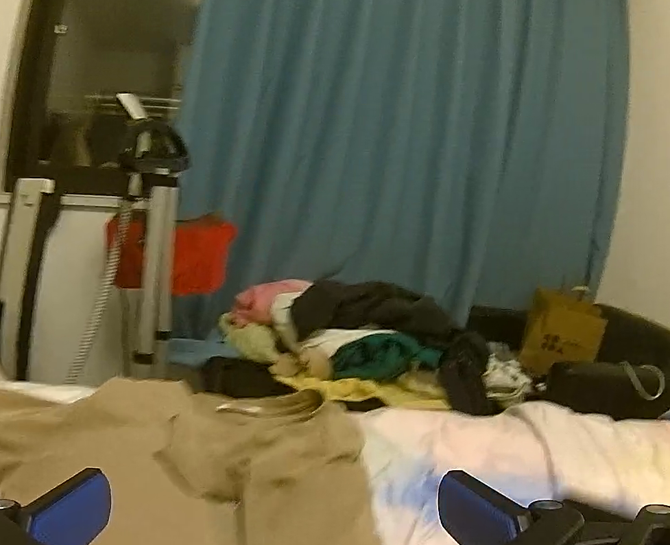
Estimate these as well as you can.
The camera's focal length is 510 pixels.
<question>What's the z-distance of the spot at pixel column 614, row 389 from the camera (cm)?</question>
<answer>That's 124 cm.</answer>
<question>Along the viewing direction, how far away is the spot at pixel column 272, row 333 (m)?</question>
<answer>1.44 m from the camera.</answer>
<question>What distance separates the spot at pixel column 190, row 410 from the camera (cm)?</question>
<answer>Approximately 61 cm.</answer>
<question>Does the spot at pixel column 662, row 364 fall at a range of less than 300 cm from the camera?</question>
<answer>Yes.</answer>
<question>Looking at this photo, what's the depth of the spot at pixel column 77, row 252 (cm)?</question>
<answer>About 156 cm.</answer>
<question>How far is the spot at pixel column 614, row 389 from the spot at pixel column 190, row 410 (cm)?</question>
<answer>Estimated: 116 cm.</answer>
